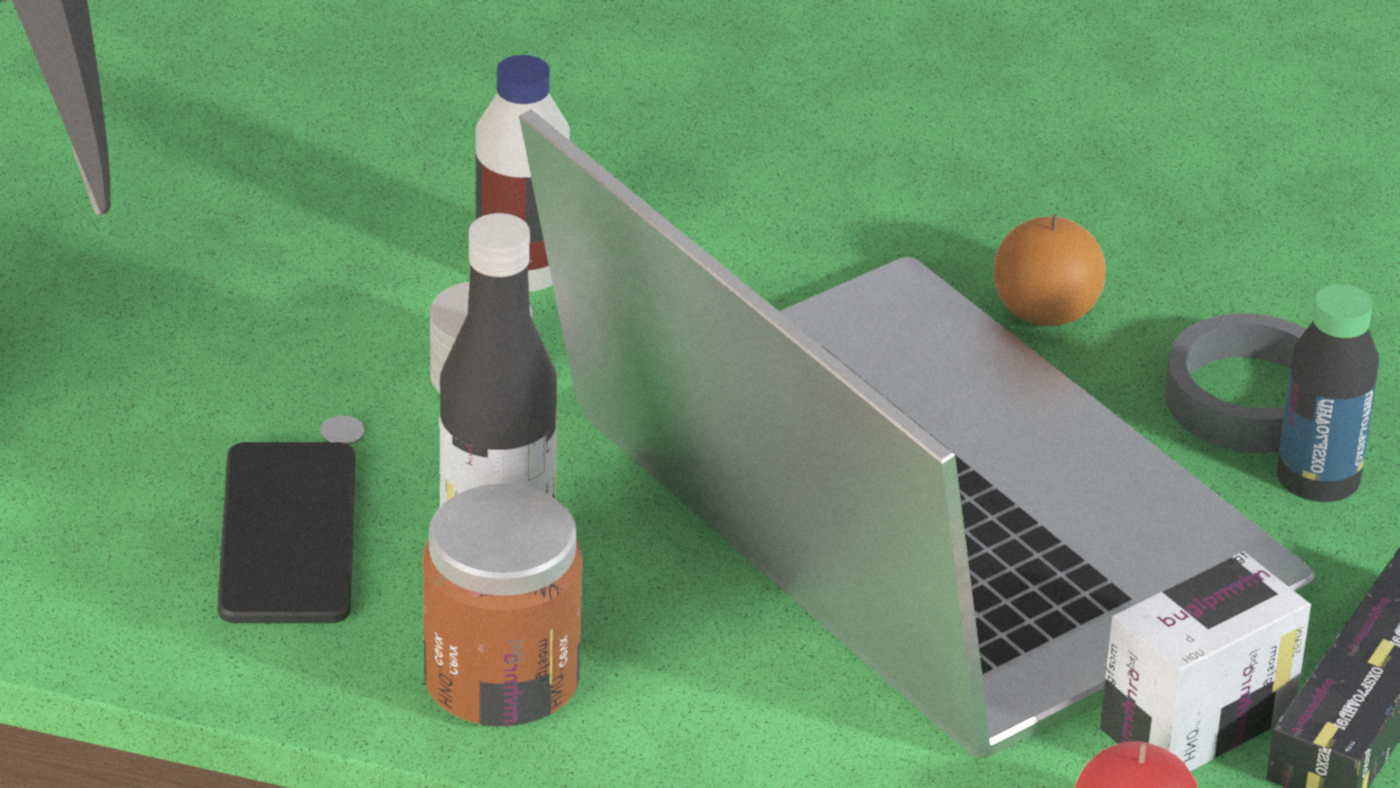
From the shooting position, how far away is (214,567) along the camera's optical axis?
2472 mm

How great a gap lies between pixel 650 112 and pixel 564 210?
14.88 inches

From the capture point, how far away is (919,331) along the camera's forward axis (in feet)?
8.632

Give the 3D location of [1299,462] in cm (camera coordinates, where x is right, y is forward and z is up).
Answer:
(32.5, 253.2, -3.7)

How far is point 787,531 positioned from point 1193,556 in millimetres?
227

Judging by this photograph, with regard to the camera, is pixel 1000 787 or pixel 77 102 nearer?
pixel 77 102

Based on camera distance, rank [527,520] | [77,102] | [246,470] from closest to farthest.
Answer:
1. [77,102]
2. [527,520]
3. [246,470]

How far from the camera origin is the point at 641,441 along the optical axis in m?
2.527

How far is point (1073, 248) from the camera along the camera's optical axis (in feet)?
8.612

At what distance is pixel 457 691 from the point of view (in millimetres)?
2367

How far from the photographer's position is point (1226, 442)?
2.574 metres

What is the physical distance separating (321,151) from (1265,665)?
0.712 meters

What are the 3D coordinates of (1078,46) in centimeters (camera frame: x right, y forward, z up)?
(23.3, 288.2, 21.4)

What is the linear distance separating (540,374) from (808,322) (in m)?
0.306

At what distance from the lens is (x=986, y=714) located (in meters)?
2.350

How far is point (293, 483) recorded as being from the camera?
2515mm
